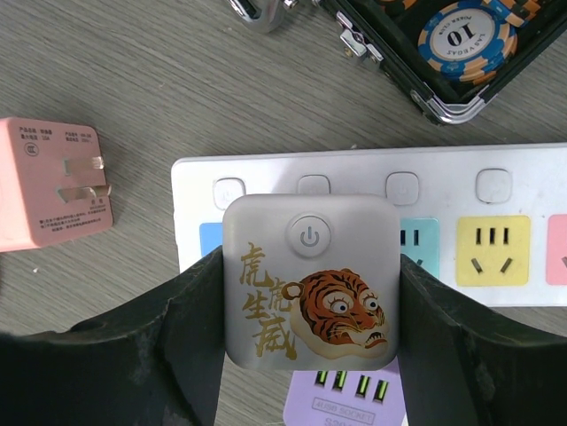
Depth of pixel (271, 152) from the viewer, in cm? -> 21.7 centimeters.
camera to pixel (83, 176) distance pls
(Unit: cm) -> 22.0 centimeters.
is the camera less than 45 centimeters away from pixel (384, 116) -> Yes.
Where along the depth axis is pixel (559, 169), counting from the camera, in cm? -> 16.2 centimeters.
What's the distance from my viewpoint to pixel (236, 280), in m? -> 0.117 meters.
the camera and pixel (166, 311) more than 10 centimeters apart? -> No.
